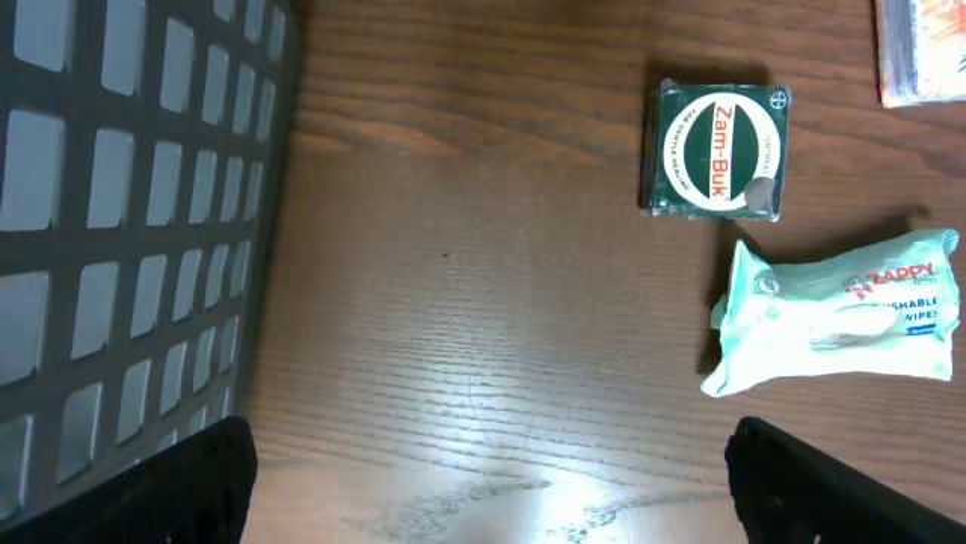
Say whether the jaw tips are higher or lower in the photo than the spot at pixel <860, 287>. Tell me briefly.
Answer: In the photo, the jaw tips appear lower than the spot at pixel <860, 287>.
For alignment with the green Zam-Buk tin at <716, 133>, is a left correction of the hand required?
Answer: No.
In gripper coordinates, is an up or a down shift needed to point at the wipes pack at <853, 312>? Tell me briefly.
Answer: Go down.
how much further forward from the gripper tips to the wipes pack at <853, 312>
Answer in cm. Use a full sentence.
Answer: The forward distance from the fingertips along the tool axis to the wipes pack at <853, 312> is 12.3 centimetres.
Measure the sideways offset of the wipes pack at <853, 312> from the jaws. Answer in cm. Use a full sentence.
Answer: The sideways correction needed to align the end effector with the wipes pack at <853, 312> is 17.1 centimetres right.
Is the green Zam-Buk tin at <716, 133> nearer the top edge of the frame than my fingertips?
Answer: Yes.
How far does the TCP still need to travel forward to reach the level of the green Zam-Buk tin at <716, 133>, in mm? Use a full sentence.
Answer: The green Zam-Buk tin at <716, 133> lies ahead of the gripper tips, along the gripper axis, by 166 millimetres.
